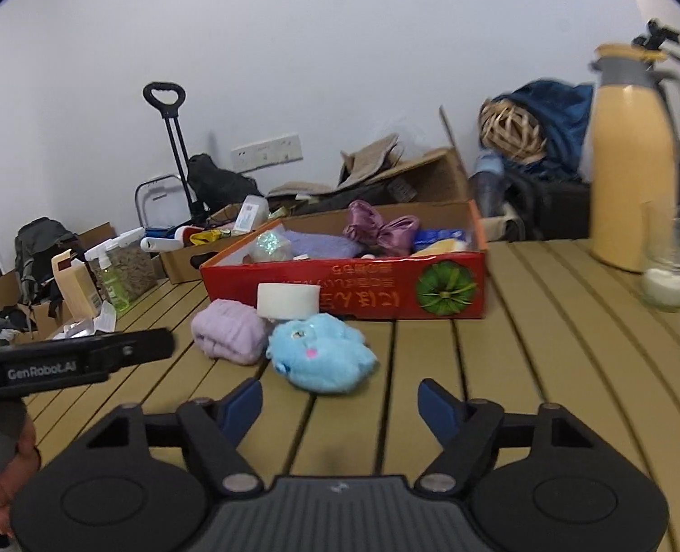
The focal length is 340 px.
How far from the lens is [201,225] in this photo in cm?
76.7

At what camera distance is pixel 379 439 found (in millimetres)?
206

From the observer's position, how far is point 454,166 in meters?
0.638

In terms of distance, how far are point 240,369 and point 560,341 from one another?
0.967 ft

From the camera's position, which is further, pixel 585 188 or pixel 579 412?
pixel 585 188

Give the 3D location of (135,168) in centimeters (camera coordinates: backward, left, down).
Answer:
(-117.1, 85.1, -46.7)

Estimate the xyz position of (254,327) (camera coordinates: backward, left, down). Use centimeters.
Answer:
(-30.6, 8.0, 4.7)

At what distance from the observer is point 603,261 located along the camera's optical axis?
14.19 inches

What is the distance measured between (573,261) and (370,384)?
33.9 centimetres

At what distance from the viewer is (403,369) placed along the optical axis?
0.861ft

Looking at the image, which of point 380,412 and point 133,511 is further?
point 380,412

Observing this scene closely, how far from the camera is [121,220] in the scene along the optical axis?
1.274 m

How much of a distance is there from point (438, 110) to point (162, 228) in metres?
1.107

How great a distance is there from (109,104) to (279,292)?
145.0cm

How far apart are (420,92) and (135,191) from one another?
45.58 inches

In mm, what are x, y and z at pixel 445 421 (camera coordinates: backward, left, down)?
(-101, -35, 48)

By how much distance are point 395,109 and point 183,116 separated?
763mm

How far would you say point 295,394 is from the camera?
25.8 centimetres

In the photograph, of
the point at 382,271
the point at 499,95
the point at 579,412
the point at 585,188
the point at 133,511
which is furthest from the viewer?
the point at 499,95

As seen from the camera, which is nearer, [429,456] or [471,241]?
[429,456]

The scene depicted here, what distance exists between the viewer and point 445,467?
0.190ft

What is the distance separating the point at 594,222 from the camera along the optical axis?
37.4 cm

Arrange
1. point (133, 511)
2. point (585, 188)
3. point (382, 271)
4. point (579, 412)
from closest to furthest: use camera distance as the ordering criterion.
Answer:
point (133, 511), point (579, 412), point (382, 271), point (585, 188)
